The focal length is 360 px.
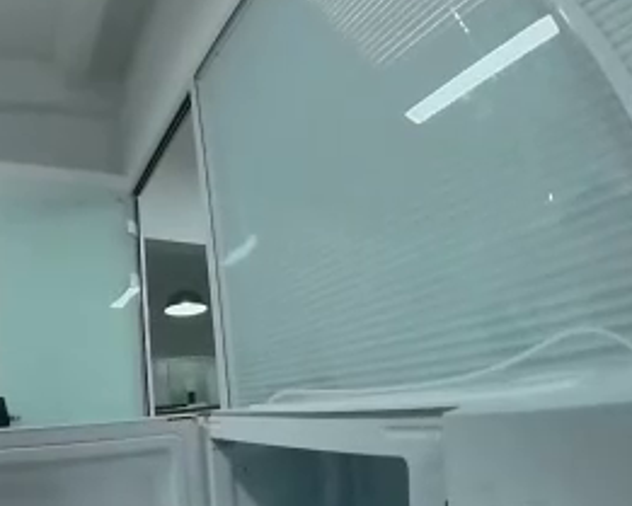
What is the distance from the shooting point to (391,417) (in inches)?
9.22

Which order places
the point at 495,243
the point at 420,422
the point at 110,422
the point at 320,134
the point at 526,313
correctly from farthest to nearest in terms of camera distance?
the point at 320,134, the point at 495,243, the point at 526,313, the point at 110,422, the point at 420,422

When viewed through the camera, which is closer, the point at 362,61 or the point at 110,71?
the point at 362,61

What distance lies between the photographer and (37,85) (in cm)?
203.3

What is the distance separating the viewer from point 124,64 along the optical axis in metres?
2.42

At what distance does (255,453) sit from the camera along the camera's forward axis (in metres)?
0.45

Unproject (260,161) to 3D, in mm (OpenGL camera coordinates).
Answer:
(-154, 272, -1092)

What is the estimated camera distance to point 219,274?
1.19 meters

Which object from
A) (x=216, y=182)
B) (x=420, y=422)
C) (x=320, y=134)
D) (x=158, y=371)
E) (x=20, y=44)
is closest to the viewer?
(x=420, y=422)

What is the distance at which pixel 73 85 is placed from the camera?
7.273ft

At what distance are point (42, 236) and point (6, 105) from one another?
1052 millimetres

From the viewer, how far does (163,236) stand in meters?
2.13

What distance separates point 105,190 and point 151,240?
0.43m

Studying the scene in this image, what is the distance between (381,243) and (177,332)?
5.034 feet

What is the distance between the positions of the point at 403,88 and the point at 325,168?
24.3 cm

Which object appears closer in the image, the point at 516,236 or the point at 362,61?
the point at 516,236

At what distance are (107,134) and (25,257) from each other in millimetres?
1076

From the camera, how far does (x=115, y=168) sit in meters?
2.12

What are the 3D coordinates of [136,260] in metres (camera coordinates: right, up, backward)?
(-1.007, -0.010, -1.937)

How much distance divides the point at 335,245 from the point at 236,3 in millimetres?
1064

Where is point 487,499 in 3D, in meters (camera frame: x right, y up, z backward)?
(0.089, -0.108, -0.151)

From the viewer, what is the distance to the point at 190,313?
2033 mm

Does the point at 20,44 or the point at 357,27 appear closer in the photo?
the point at 357,27
